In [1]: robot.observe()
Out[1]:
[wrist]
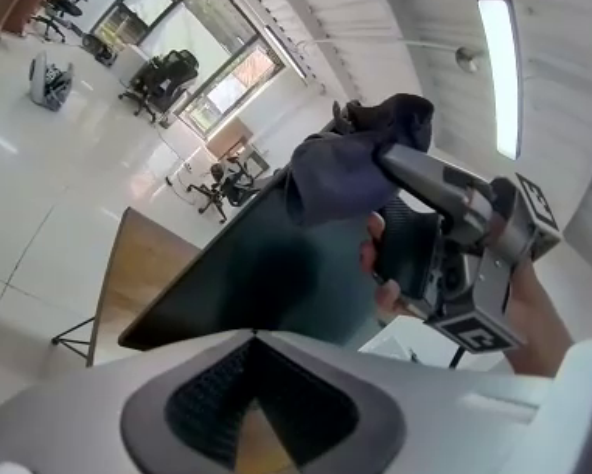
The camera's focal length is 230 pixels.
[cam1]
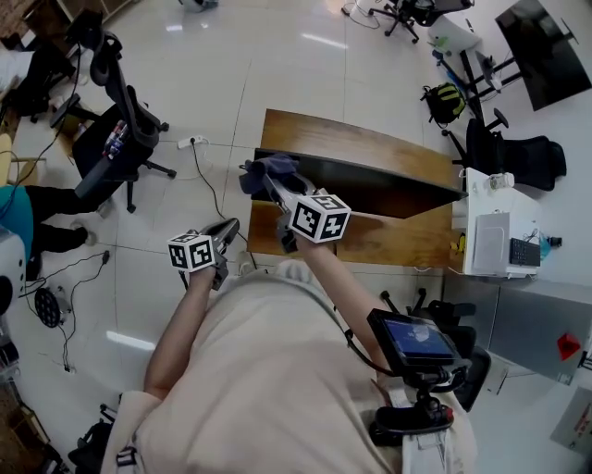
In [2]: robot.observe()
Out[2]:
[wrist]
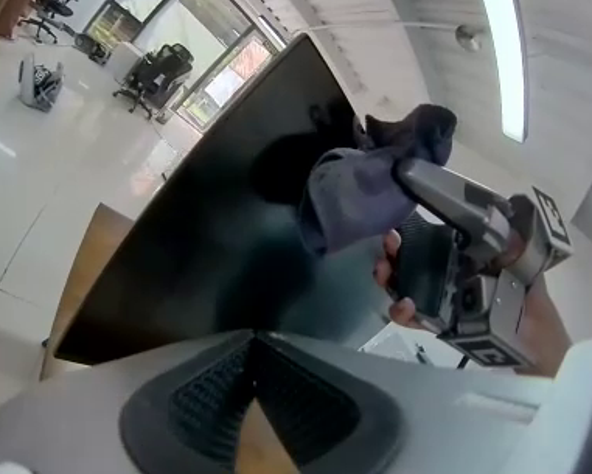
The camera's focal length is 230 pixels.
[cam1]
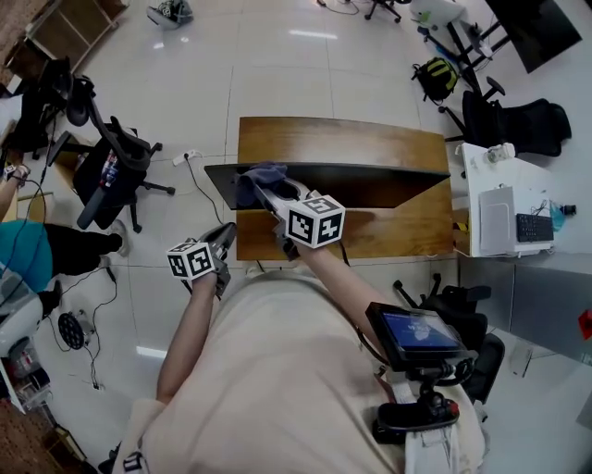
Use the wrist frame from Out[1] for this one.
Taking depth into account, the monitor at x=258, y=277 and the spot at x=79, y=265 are 1.15 metres apart.
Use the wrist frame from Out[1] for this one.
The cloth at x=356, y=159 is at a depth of 0.17 metres.
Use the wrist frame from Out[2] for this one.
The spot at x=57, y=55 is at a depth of 1.49 metres.
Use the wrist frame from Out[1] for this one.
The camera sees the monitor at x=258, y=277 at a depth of 0.25 metres.
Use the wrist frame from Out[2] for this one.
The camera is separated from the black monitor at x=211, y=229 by 0.16 metres.
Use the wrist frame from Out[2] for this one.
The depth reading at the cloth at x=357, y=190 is 0.16 metres.
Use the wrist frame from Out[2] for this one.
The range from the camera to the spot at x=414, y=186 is 0.17 metres.
